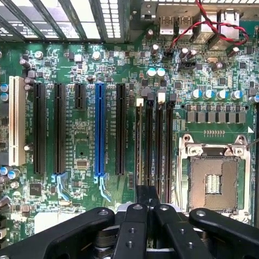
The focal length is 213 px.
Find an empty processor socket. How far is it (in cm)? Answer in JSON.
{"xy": [216, 180], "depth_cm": 21.8}
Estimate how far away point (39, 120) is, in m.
0.21
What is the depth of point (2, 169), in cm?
20.8
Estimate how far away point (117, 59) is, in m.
0.22
